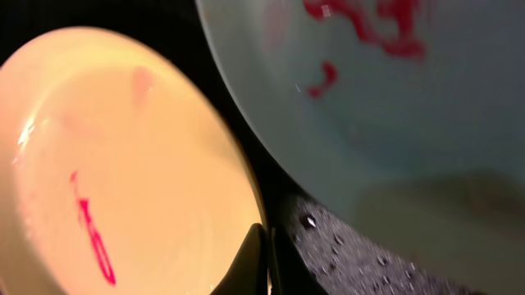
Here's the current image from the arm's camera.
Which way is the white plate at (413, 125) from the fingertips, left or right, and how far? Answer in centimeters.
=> 4.9 centimeters to the right
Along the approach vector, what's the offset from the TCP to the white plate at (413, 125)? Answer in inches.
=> 0.3 inches
